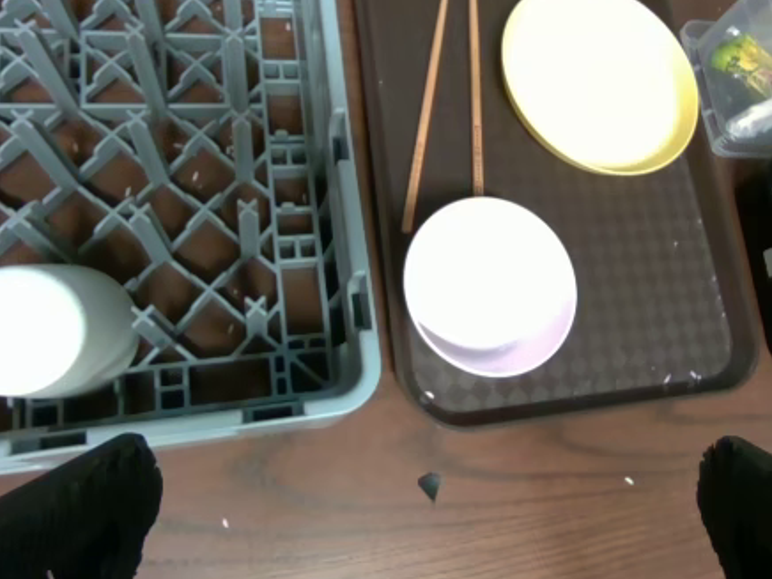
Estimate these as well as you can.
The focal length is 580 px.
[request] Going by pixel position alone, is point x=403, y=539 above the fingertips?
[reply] No
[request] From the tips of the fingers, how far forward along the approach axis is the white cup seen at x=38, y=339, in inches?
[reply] Approx. 5.5 in
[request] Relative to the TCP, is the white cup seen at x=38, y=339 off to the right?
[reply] No
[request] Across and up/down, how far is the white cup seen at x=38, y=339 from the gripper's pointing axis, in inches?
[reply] 6.6 in left, then 2.6 in down
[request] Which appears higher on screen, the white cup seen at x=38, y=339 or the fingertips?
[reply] The white cup seen at x=38, y=339
